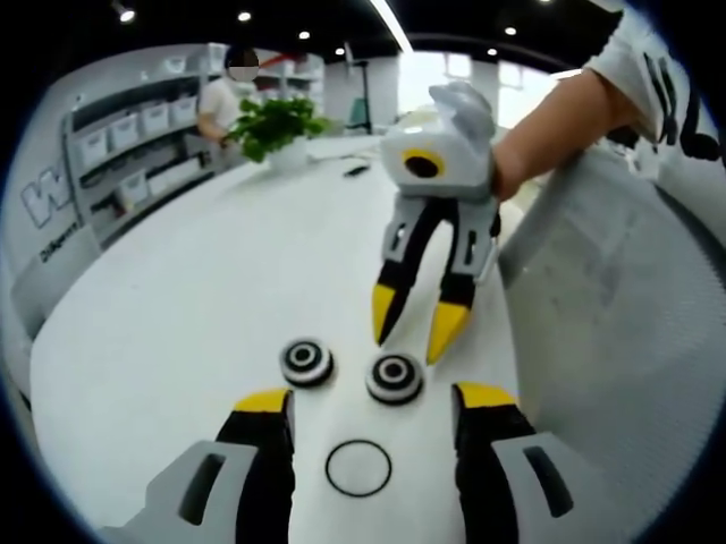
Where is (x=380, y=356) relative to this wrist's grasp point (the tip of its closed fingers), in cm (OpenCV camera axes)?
(0.5, 0.0, 5.9)

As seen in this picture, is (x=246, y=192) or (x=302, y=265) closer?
(x=302, y=265)

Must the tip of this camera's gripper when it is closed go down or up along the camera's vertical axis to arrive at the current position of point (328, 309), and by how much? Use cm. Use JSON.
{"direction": "up", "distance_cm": 2.7}

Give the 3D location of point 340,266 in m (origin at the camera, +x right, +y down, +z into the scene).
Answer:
(-0.035, -0.014, 0.297)

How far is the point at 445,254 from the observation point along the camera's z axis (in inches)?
12.11

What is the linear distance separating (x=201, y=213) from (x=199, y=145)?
2477 millimetres

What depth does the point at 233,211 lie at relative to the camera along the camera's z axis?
513 mm

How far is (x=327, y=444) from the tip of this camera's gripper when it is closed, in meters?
0.068

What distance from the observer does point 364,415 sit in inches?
6.06

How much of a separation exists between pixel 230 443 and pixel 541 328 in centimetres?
135.0

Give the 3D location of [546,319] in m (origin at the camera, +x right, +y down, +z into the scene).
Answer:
(0.960, 0.220, 1.036)

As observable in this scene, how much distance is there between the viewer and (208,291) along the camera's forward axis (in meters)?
0.271

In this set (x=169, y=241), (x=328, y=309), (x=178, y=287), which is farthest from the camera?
(x=169, y=241)

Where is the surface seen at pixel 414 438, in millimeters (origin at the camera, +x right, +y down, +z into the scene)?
(31, 110, 138)

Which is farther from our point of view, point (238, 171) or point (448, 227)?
point (238, 171)

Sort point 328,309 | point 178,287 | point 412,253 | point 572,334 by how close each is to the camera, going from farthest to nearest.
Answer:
point 572,334, point 178,287, point 328,309, point 412,253

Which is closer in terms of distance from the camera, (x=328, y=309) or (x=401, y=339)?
(x=401, y=339)

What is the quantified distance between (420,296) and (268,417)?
19.9 cm

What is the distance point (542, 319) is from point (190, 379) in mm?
1412

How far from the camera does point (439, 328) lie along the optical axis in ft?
0.524

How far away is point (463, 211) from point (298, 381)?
17.5cm

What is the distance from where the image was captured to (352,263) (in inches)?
11.84

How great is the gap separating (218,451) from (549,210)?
35.1 cm

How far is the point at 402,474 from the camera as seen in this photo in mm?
117

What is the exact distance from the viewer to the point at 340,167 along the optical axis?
29.67 inches

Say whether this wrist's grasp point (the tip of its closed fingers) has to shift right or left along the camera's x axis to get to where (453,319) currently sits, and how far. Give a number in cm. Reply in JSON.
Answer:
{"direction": "right", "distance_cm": 5.4}

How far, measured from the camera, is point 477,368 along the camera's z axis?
0.176 metres
